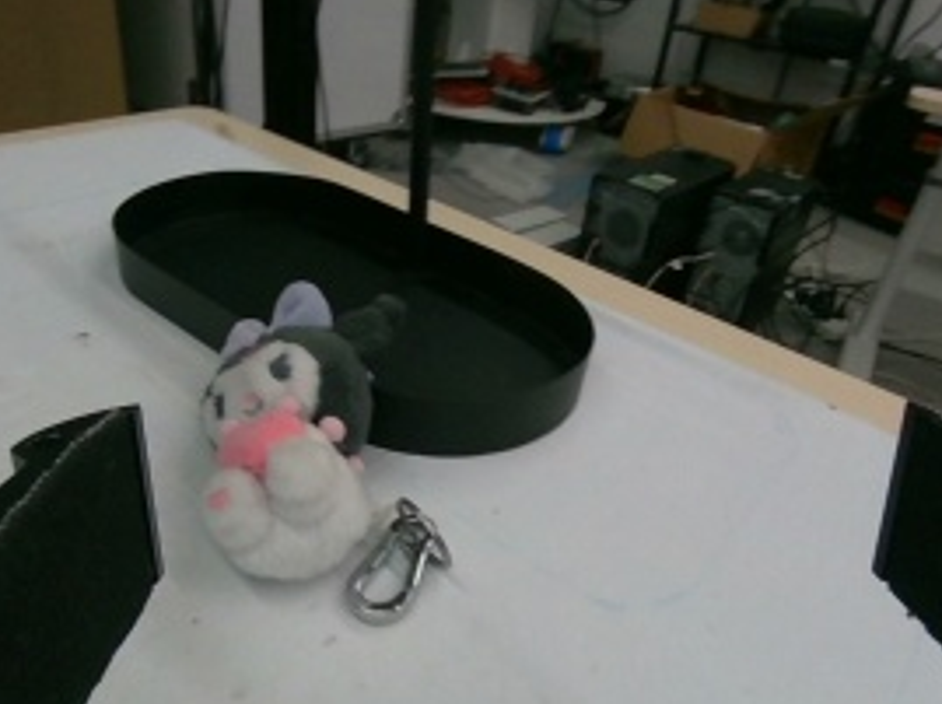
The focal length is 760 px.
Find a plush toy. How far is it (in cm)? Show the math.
Location: (288, 397)
Edge pixels: (203, 419), (362, 441)
Span in pixels = √((362 - 203)² + (441 - 419)²) = 161 px
Physical span ≈ 6.0 cm
Depth = focal length × physical span / span in pixels = 760 × 6.0 / 161 = 28.3 cm
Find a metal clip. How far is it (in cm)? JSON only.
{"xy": [411, 537], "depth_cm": 28.0}
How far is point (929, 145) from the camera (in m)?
2.290
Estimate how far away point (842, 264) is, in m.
2.132
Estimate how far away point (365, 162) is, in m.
2.551
